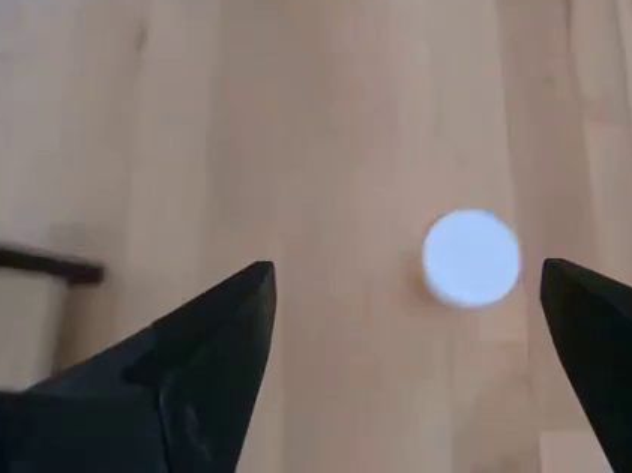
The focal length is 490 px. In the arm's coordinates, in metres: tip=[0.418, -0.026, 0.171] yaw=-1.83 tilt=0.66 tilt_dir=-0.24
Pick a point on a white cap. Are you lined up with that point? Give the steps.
White cap: pixel (472, 250)
Spot straight below the gripper: (393, 323)
Error right in the picture ≈ 0.035 m
Error up in the picture ≈ 0.030 m
Picture right, in the arm's axes = (cos(yaw), sin(yaw)) = (cos(-1.83), sin(-1.83)) = (-0.256, -0.967)
Picture up, in the arm's axes = (-sin(yaw), cos(yaw)) = (0.967, -0.256)
Move = error right × picture right + error up × picture up = 0.035 × (-0.256, -0.967) + 0.030 × (0.967, -0.256) = (0.020, -0.042) m
Target = tip + move = (0.418, -0.026) + (0.020, -0.042) = (0.438, -0.068) m
Distance to move = √(0.020² + (-0.042)²) = 0.047 m
Lined up (within 0.02 m)? 0.047 ≥ 0.02, so no
